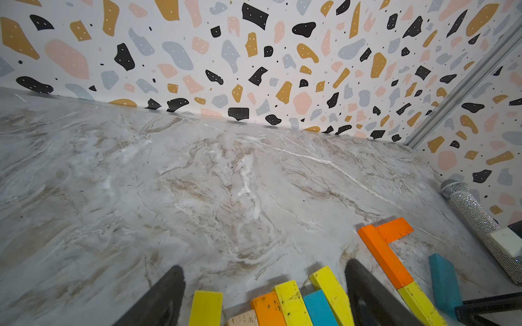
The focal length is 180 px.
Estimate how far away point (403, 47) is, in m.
0.458
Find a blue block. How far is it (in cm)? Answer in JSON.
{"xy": [446, 290], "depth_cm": 27.8}
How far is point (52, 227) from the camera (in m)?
0.207
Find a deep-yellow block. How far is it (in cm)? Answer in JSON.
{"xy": [296, 315], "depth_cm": 20.1}
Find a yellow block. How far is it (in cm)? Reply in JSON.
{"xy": [323, 279], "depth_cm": 23.8}
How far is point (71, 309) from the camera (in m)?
0.168
